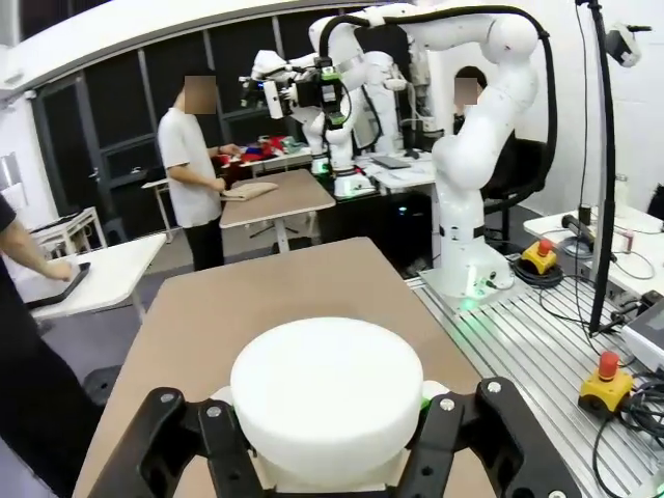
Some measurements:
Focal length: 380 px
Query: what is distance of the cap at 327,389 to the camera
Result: roughly 9.5 cm
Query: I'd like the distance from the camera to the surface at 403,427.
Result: roughly 8.7 cm
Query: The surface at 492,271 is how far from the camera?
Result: roughly 90.4 cm
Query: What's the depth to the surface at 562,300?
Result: roughly 82.9 cm
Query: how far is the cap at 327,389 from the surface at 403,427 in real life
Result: roughly 2.2 cm
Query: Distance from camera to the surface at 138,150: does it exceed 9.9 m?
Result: no
